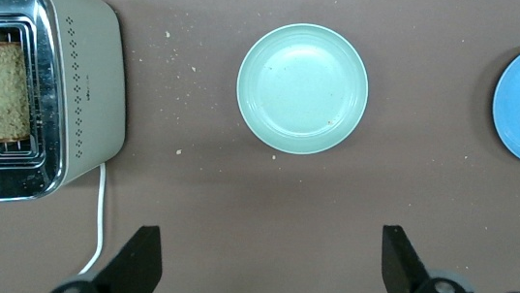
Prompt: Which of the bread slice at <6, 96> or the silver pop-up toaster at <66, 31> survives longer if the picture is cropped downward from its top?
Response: the bread slice

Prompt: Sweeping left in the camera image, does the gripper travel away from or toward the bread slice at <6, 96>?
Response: toward

